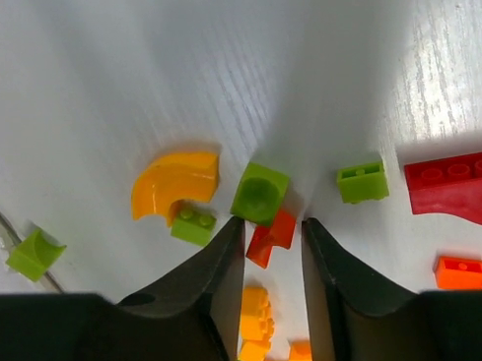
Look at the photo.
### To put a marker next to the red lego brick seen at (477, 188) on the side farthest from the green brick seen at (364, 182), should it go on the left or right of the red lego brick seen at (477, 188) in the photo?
right

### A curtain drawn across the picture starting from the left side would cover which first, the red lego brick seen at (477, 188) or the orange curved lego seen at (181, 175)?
the orange curved lego

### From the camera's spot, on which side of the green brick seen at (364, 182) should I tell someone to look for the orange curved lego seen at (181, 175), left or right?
left

